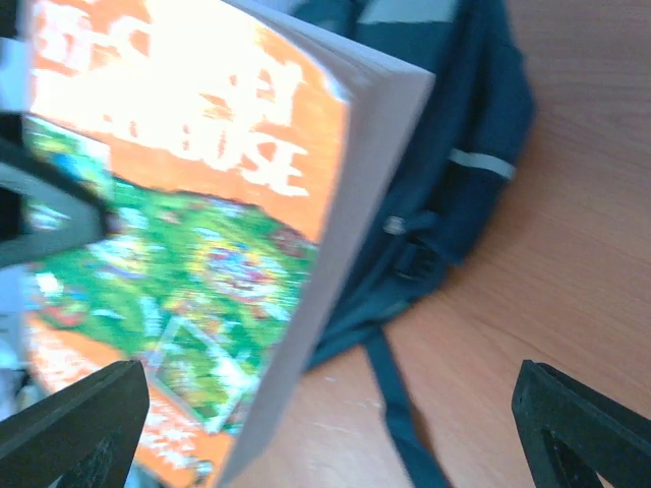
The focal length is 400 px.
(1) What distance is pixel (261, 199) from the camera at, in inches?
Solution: approx. 5.5 in
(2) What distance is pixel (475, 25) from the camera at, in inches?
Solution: approx. 12.7 in
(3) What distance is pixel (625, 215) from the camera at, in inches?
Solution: approx. 10.8 in
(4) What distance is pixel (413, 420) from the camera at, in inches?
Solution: approx. 12.2 in
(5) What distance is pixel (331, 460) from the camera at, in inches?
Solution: approx. 13.5 in
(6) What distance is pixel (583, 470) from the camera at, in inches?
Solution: approx. 3.1 in
